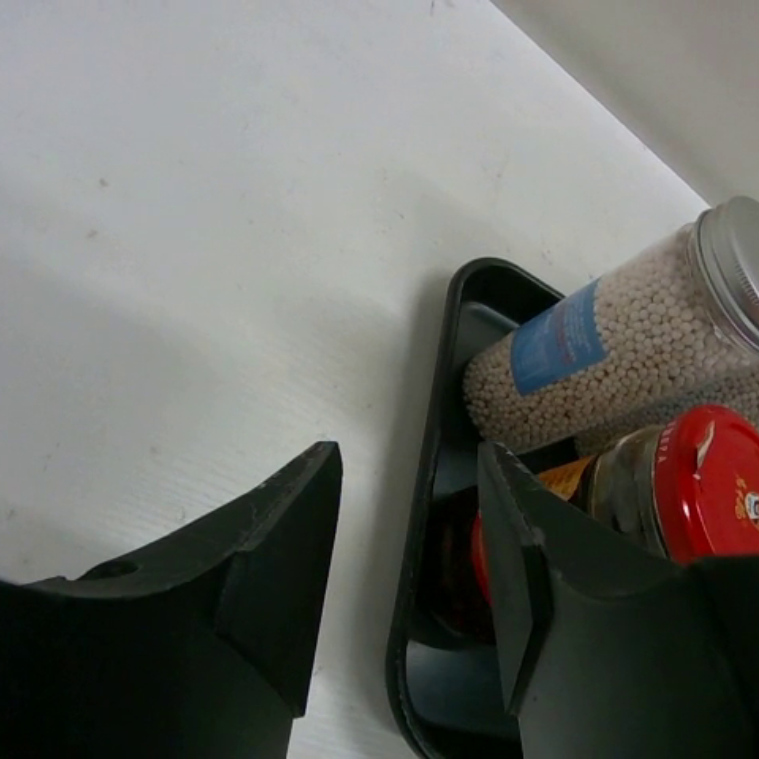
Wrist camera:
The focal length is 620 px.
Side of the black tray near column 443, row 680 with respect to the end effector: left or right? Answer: Confirmed: right.
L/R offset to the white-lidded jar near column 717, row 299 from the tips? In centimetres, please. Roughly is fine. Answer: Should be 10 centimetres right.
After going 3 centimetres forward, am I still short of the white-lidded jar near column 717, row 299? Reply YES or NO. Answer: YES
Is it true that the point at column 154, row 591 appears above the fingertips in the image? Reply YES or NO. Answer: NO.
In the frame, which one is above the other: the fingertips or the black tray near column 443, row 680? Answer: In the frame, the fingertips are above the black tray near column 443, row 680.
